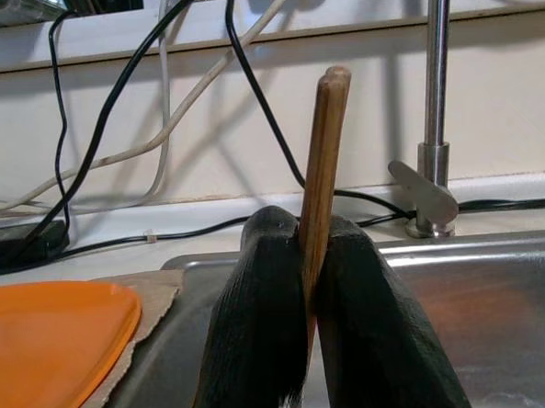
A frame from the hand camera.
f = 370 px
For the log: distance between the thin wooden stick at (322, 162) and the spot at pixel (198, 70) (inches)? Leave out the unit.
Answer: 14.0
Can you tell me whether the spot at pixel (75, 24) or the thin wooden stick at (322, 162) is closer to the camera?
Answer: thin wooden stick at (322, 162)
Compute the depth of the spot at pixel (442, 262) in camera coordinates. (Unit: inches) Leave out the unit.
Answer: 13.0
Let me check the distance from the spot at pixel (292, 100) to the spot at pixel (543, 10). (Unit: inches) Leave out the unit.
Answer: 10.0
Can you tell how far the spot at pixel (292, 100) is from the camera (inches)? Leave out the unit.
Answer: 15.4
What's the distance to the spot at pixel (198, 70) from the camera position (inches)? Leave out the unit.
Answer: 15.0
What's the camera's distance to the spot at pixel (334, 252) (inches)? Leave out the unit.
Answer: 2.8
